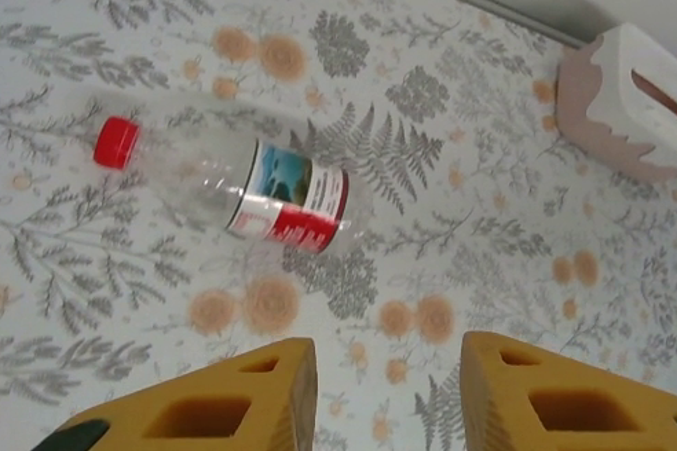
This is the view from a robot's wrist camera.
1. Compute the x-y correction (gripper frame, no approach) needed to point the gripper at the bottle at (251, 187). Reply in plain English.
It's 8.2 cm left and 8.6 cm down in the gripper's frame.
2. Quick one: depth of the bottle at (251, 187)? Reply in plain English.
Around 33.2 cm.
